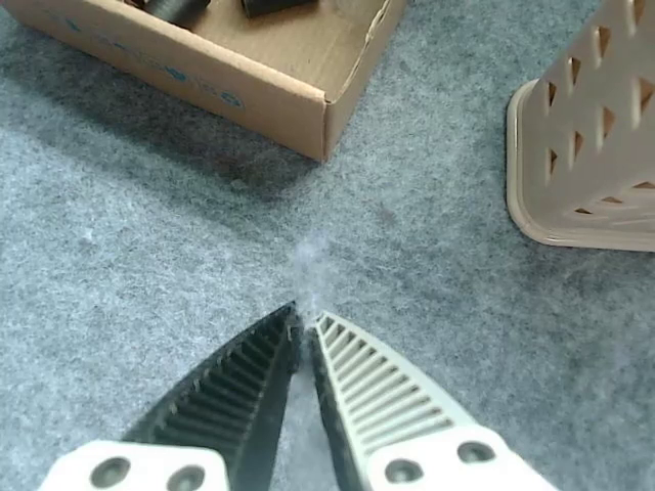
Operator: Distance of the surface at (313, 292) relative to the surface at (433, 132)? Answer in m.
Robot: around 0.085 meters
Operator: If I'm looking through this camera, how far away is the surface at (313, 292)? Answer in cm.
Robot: around 18.3 centimeters
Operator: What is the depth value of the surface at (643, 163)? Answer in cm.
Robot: around 11.8 centimeters
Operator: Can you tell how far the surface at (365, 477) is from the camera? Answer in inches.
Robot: around 3.0 inches
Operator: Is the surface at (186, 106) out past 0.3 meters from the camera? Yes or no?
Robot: no
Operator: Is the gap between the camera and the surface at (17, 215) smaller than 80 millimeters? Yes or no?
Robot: no
